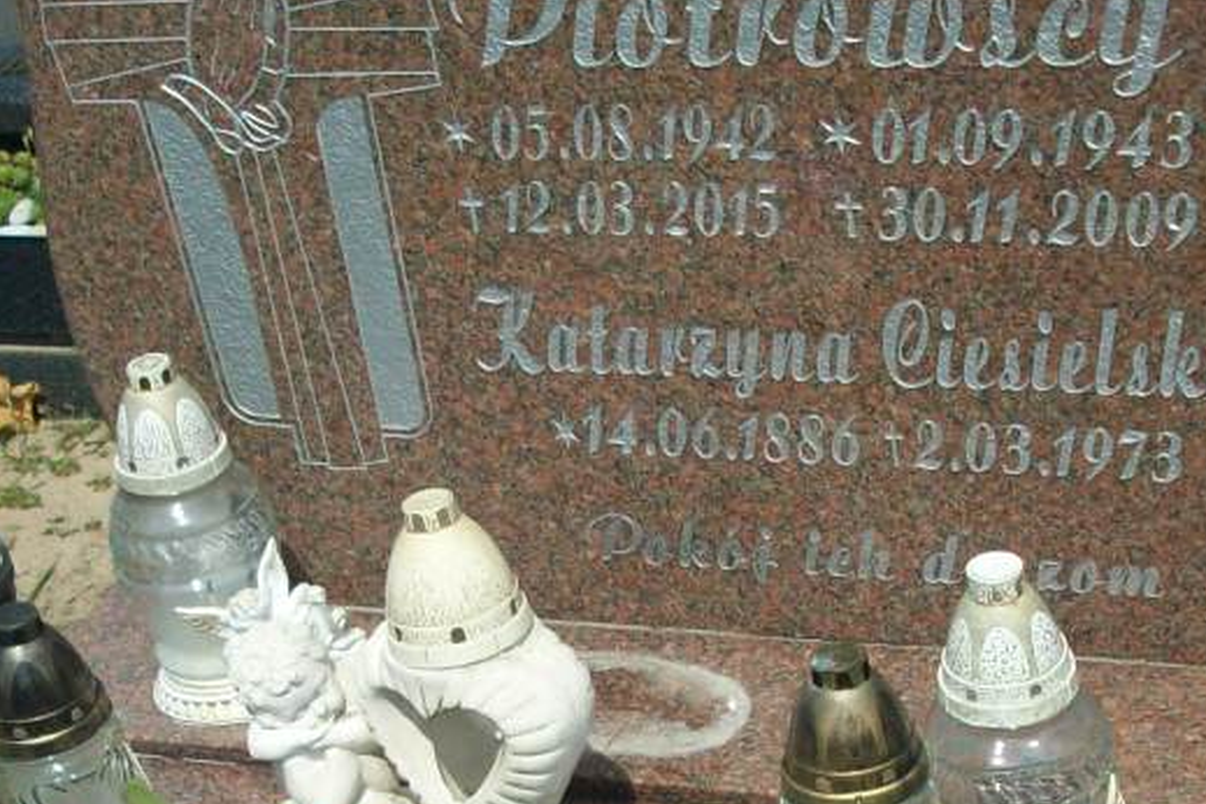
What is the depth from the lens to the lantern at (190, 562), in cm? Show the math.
Opposite edges: (190, 382), (167, 718)
True size parallel to the image plane ≈ 22.7 cm
Size in pixels = √((190 - 167)² + (718 - 382)²) = 337 px
Focal length ≈ 3180 px
Distance = focal length · true size / size in pixels = 3180 · 22.7 / 337 = 214.2 cm
